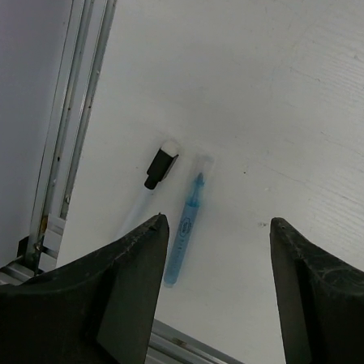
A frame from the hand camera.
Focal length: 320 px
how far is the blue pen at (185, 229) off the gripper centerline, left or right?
2.9 centimeters left
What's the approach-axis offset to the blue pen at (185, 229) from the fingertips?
5.0 centimeters
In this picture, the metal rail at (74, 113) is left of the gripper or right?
left
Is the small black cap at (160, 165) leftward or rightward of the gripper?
left
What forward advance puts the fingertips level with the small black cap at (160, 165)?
7.8 centimeters
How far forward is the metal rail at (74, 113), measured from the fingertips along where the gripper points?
12.8 centimeters
